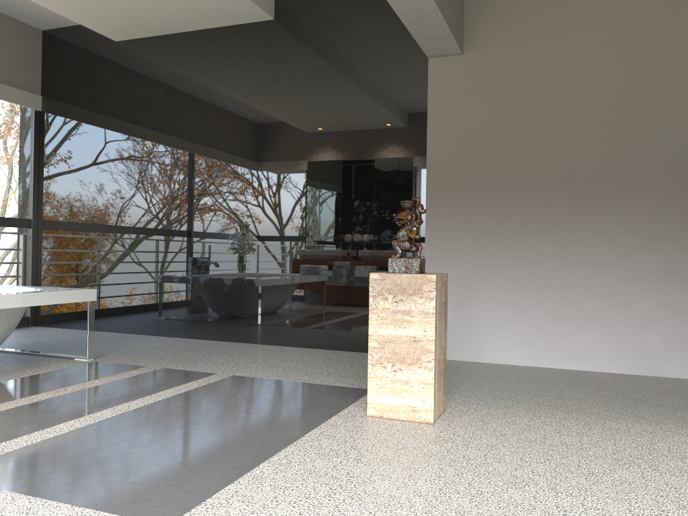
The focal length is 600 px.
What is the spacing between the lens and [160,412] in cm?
288

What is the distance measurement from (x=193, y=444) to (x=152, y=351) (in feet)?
7.94

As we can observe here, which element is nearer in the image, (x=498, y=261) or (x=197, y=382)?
(x=197, y=382)

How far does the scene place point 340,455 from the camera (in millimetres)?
2313

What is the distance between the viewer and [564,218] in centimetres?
424

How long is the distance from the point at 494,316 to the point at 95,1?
4004 mm

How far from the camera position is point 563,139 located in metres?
4.25

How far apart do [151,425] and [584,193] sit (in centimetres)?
321

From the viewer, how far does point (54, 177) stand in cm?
596

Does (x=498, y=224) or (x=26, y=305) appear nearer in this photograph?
(x=26, y=305)

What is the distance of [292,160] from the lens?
197 inches

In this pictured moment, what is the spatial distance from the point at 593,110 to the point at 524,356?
181 cm

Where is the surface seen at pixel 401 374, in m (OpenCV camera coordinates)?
(0.27, 0.58, 2.82)

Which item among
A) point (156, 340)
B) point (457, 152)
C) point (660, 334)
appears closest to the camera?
point (660, 334)

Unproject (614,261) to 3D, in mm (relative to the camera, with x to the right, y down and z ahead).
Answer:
(1871, 67, 4122)

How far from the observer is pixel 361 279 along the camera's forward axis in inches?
188

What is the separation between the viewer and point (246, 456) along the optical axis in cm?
229

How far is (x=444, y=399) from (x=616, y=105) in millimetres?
2505

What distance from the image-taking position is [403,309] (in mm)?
2825

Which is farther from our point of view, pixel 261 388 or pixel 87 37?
pixel 87 37

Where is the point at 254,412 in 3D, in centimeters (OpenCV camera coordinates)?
(-44, 79, 293)

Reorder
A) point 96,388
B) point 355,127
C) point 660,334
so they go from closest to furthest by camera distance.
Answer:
point 96,388 < point 660,334 < point 355,127

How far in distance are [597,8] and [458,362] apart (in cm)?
270
